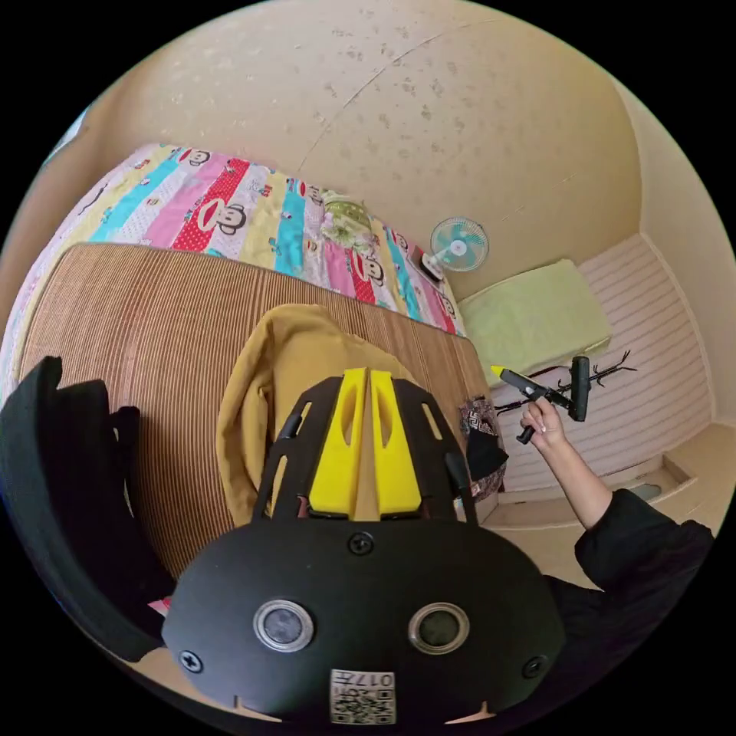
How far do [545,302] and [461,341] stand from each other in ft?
4.780

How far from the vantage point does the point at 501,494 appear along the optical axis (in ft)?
7.801

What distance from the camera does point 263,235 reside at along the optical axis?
63.6 cm

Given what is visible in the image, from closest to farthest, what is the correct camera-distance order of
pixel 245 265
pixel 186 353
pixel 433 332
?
pixel 186 353 → pixel 245 265 → pixel 433 332

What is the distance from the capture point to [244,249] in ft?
1.863

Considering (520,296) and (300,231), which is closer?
(300,231)

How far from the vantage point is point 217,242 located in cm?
50.4

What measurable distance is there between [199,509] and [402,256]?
155.4 centimetres

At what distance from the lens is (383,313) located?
919 mm

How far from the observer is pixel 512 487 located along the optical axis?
7.525 feet

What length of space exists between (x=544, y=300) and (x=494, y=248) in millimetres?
848

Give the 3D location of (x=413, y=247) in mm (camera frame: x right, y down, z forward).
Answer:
(325, -1001, 1491)

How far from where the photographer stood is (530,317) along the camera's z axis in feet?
6.213

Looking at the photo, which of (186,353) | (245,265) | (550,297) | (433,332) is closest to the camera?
(186,353)

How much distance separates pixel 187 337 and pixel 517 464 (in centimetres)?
324.9

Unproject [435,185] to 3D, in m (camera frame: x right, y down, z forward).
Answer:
(0.414, -1.240, 1.047)

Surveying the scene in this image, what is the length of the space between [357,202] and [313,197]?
0.909 ft

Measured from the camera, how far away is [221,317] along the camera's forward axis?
0.465m

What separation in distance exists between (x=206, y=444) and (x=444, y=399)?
3.057 ft

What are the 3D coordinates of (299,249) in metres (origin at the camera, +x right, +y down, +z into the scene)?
(-0.286, -0.497, 0.739)

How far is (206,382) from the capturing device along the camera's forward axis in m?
0.398

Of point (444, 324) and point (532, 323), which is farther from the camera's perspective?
point (532, 323)

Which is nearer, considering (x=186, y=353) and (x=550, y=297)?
(x=186, y=353)
